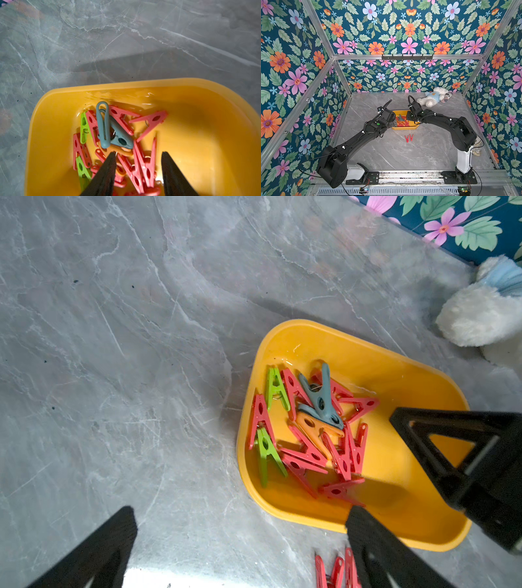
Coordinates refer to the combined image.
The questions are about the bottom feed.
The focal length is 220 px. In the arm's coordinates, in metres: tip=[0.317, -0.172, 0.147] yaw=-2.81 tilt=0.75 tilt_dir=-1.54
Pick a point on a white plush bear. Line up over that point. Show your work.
White plush bear: pixel (501, 311)
Going straight down, the gripper lands at: (211, 478)
Gap right in the image ≈ 0.338 m
Gap up in the image ≈ 0.177 m
Image right, in the arm's axes = (cos(yaw), sin(yaw)) = (cos(-2.81), sin(-2.81)) = (-0.946, -0.326)
Image up, in the arm's axes = (-sin(yaw), cos(yaw)) = (0.326, -0.946)
Move = gap right · image right + gap up · image up = 0.338 · (-0.946, -0.326) + 0.177 · (0.326, -0.946) = (-0.262, -0.278) m
Goal = tip + move = (0.317, -0.172) + (-0.262, -0.278) = (0.055, -0.450) m
Distance to move = √((-0.262)² + (-0.278)²) = 0.382 m
Lined up to begin with (within 0.02 m)? 0.382 ≥ 0.02, so no
